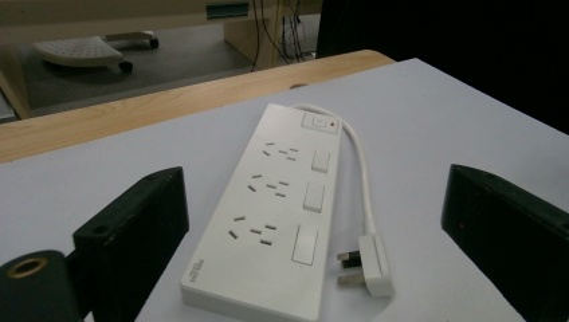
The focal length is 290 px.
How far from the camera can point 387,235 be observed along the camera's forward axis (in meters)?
0.245

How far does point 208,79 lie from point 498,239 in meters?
1.686

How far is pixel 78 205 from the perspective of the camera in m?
0.230

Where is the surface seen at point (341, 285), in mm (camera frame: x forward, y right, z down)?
(208, 41, 89)

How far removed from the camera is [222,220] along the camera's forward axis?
0.206m

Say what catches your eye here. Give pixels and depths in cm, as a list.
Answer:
- plug (367, 263): 18.9 cm

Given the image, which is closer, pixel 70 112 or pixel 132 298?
pixel 132 298

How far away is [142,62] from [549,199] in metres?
1.879

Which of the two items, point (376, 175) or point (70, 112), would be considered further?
point (70, 112)

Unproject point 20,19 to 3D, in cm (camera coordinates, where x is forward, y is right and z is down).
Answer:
(99.0, -90.1, -48.4)

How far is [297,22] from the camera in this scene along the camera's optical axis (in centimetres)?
175.8

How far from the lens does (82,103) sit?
1345mm

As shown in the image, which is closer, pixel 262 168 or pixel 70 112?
pixel 262 168

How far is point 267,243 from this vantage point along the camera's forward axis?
198 mm

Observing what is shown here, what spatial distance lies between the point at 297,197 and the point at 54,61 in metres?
1.770

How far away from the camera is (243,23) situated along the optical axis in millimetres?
1747

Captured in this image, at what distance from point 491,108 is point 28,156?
0.570 meters

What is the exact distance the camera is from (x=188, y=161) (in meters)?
0.279
